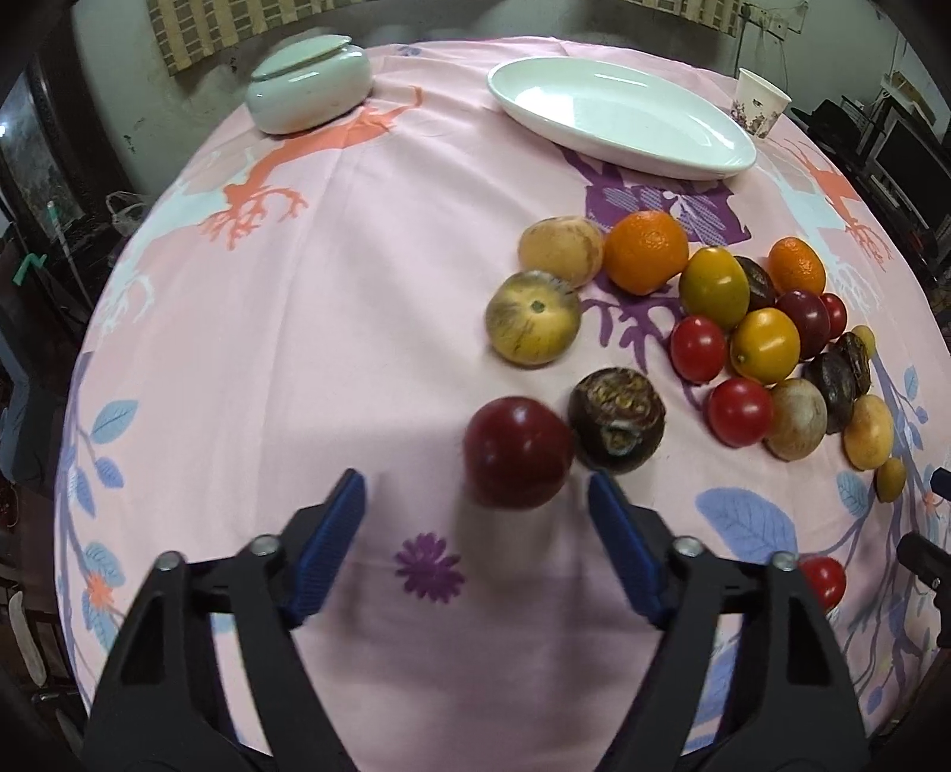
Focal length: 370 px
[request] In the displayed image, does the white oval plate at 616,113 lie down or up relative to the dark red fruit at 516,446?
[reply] Up
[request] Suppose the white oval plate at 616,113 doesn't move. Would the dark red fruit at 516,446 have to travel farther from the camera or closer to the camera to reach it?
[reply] Farther
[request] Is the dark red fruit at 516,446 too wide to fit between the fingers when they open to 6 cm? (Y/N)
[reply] N
